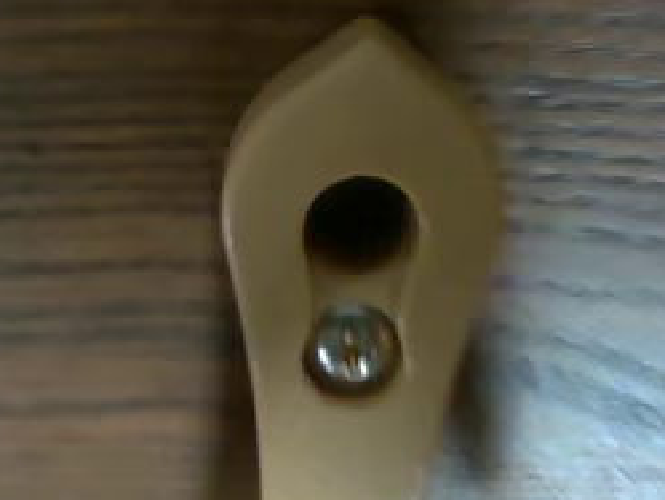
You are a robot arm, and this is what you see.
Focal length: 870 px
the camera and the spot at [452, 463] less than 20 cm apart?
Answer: Yep
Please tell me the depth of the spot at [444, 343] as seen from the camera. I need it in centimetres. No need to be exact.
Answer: Approx. 8 cm
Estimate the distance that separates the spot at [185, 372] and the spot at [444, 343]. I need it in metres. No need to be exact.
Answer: Approx. 0.03 m
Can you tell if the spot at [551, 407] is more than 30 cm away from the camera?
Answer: Nope
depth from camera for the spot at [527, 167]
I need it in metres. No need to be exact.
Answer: Approx. 0.10 m
